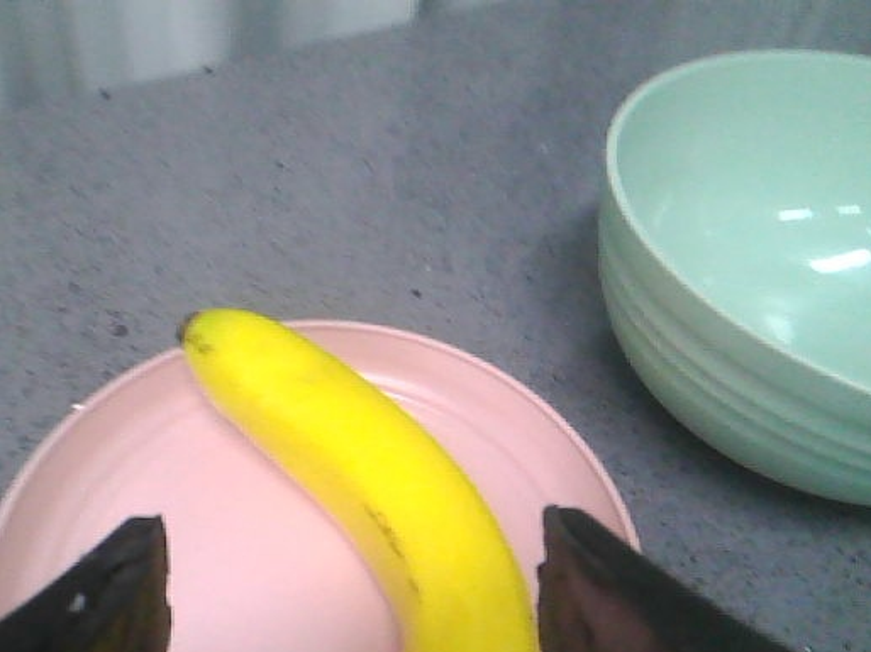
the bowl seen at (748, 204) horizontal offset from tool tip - Right: 0.175 m.
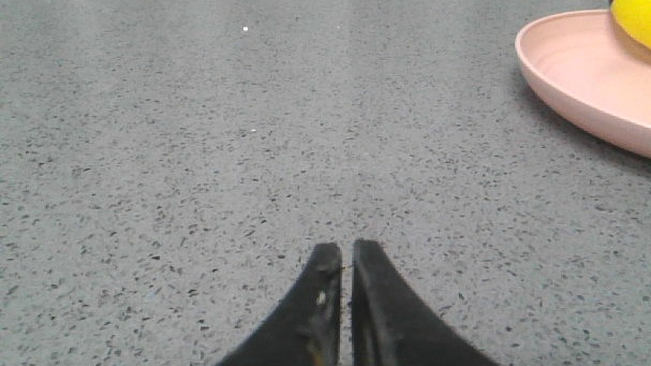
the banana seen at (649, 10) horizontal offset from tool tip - Right: 0.197 m.
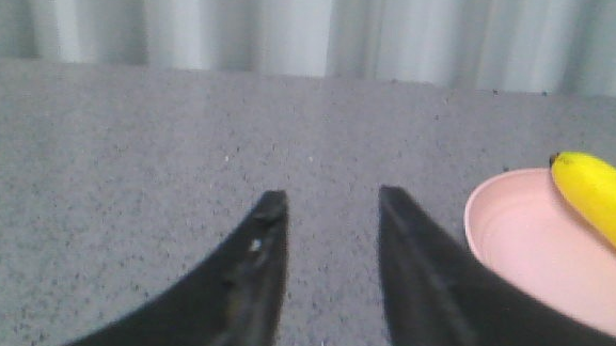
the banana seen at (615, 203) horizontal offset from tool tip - Right: 0.200 m.
